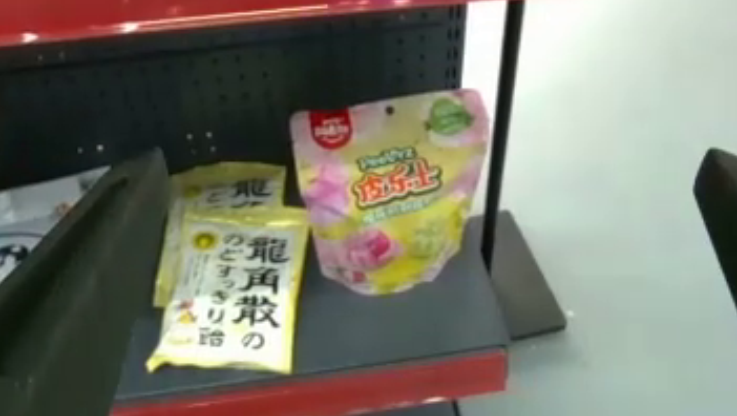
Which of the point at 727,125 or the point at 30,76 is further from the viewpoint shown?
the point at 727,125

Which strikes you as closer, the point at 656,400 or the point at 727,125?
the point at 656,400

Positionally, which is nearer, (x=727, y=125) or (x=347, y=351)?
(x=347, y=351)

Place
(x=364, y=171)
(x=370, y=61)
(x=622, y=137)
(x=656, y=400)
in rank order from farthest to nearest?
(x=622, y=137)
(x=656, y=400)
(x=370, y=61)
(x=364, y=171)

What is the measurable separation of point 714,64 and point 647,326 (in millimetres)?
876

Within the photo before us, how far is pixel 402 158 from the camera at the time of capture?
613mm

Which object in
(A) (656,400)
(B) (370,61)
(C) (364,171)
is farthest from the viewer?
(A) (656,400)

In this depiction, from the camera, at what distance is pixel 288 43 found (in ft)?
2.40

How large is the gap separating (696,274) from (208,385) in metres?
1.10

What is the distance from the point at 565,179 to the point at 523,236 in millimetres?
213

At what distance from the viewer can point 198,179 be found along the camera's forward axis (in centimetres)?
80.2

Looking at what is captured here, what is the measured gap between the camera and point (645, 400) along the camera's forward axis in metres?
1.21

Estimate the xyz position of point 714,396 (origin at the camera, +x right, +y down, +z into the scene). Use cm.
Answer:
(61.2, 33.2, 121.2)

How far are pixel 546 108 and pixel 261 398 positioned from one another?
127.1cm

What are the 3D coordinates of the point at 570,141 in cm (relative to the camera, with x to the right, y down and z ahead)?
(48.5, -15.5, 164.1)

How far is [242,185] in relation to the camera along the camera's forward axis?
0.79m

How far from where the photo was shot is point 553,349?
50.11 inches

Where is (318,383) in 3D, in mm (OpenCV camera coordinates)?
(-44, 164, 647)

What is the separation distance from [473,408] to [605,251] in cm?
46.7

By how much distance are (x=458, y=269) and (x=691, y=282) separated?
848 millimetres

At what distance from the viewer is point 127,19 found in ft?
1.09

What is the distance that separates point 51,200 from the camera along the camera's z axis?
732 mm

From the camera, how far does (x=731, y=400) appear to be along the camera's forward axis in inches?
47.48
